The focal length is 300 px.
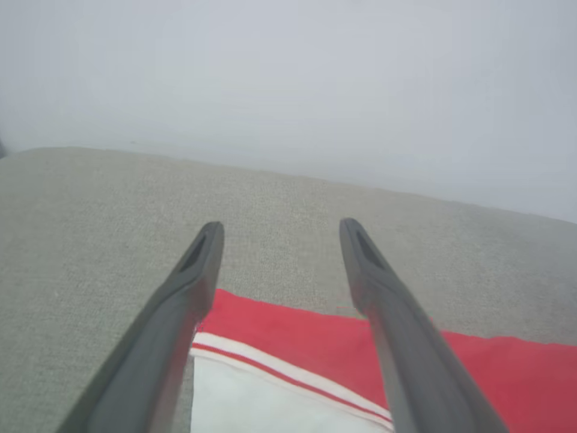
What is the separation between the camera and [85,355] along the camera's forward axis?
0.215 metres

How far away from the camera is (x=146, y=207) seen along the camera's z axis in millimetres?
349

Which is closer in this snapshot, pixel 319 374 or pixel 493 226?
pixel 319 374

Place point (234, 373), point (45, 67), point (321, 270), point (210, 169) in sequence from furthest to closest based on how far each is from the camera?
point (45, 67), point (210, 169), point (321, 270), point (234, 373)

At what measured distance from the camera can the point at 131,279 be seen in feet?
0.887

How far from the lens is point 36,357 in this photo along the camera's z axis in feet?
0.685

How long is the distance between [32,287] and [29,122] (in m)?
0.525

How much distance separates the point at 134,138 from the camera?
2.010 feet

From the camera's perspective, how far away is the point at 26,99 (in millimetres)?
559

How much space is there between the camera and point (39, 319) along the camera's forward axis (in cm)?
22.9

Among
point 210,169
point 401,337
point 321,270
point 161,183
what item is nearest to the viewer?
point 401,337

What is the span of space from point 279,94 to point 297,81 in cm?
4.1

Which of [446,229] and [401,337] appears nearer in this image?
[401,337]

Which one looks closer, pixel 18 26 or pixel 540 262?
pixel 540 262

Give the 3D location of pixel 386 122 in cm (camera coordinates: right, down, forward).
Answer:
(20.0, -19.4, 59.4)

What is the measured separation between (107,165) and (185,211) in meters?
0.158

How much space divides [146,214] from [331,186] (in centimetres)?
27.1

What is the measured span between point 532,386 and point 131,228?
417 millimetres

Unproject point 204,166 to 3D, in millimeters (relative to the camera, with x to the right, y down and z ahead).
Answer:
(-130, -78, 461)

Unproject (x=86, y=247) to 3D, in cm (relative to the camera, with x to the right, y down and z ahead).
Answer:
(-19.6, 3.0, 29.0)

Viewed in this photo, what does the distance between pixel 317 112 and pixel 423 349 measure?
0.571 m

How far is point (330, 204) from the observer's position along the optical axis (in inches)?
16.71

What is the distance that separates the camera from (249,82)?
0.546 meters
